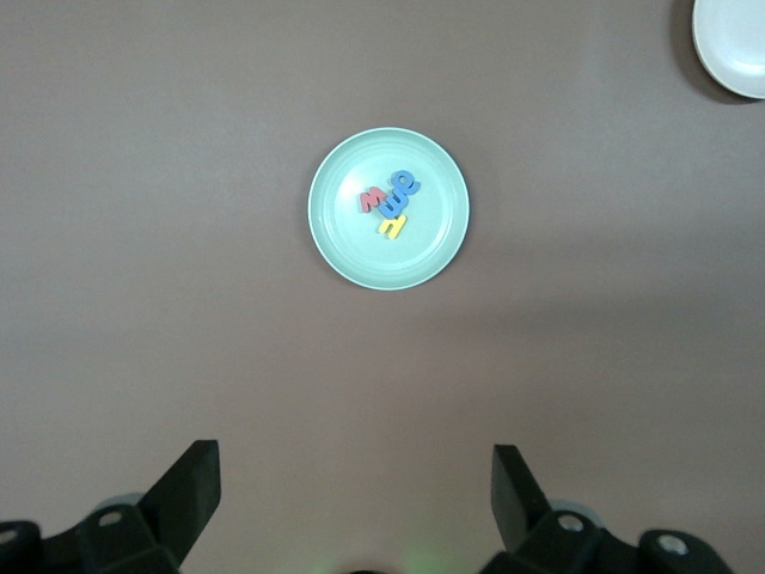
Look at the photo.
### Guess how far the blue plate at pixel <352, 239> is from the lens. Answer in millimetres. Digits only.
602

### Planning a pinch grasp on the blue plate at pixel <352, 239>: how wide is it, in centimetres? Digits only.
19.9

